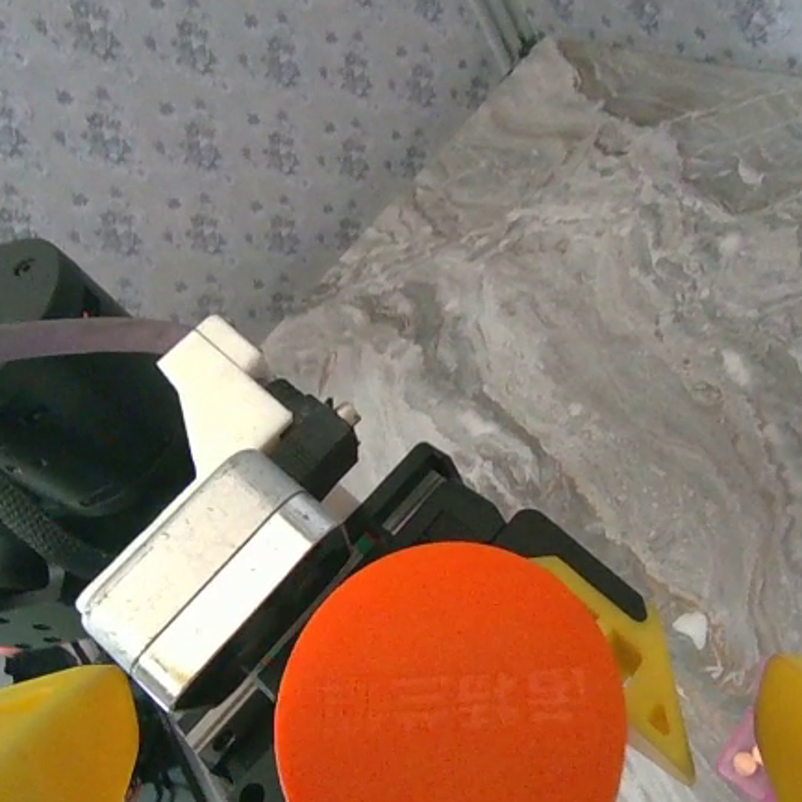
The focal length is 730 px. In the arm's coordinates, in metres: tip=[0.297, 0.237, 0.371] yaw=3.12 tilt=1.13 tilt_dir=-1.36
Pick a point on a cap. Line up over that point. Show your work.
Cap: pixel (454, 702)
Where the gripper would land: (467, 707)
Offset right in the image: about -0.002 m
Offset up in the image: about 0.001 m
Image right, in the arm's axes = (cos(yaw), sin(yaw)) = (cos(3.12), sin(3.12)) = (-1.000, 0.022)
Image up, in the arm's axes = (-sin(yaw), cos(yaw)) = (-0.022, -1.000)
Move = offset right * image right + offset up * image up = -0.002 * (-1.000, 0.022) + 0.001 * (-0.022, -1.000) = (0.002, -0.001) m
New position = tip + move = (0.297, 0.237) + (0.002, -0.001) = (0.299, 0.236) m
Distance to move = sqrt(0.002^2 + (-0.001)^2) = 0.002 m
Lined up to begin with (within 0.02 m)? 0.002 < 0.02, so yes
